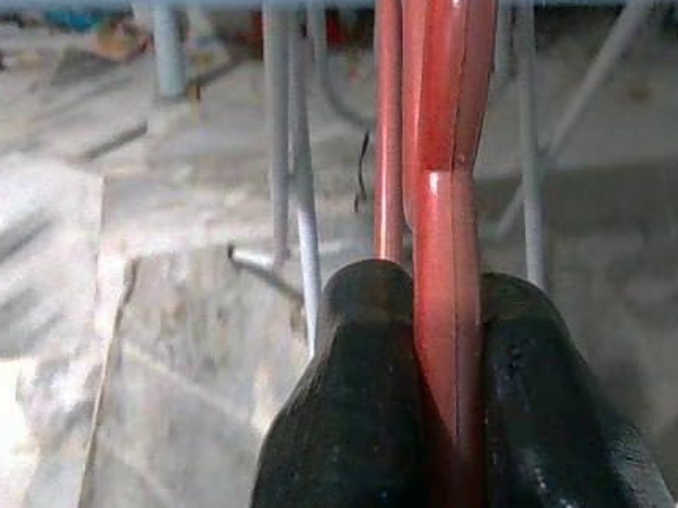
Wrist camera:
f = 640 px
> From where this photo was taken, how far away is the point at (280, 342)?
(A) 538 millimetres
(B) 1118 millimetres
B
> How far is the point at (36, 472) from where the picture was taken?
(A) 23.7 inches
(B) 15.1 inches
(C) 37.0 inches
C
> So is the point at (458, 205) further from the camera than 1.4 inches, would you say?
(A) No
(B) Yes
B
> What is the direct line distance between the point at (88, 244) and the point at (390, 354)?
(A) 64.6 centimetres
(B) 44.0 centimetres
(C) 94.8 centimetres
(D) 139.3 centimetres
D
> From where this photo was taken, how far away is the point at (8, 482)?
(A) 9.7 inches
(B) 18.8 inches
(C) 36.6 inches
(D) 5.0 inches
C
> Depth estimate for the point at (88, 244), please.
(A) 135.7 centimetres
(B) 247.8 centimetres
A
